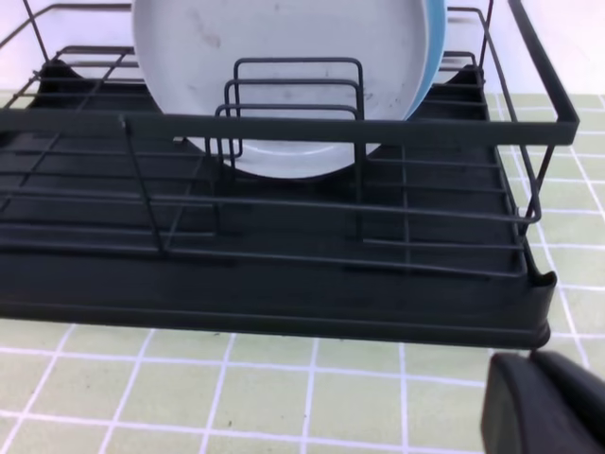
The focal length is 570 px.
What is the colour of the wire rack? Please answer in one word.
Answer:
Black
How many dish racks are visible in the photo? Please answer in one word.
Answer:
One
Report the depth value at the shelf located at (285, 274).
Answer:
339 millimetres
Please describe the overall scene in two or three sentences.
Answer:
A wire dish rack with a tray beneath it stands on a pale green tiled surface with light grout lines. Round dishware is held upright towards the back of the rack. Part of a dark object, probably the gripper, is visible in the lower right corner.
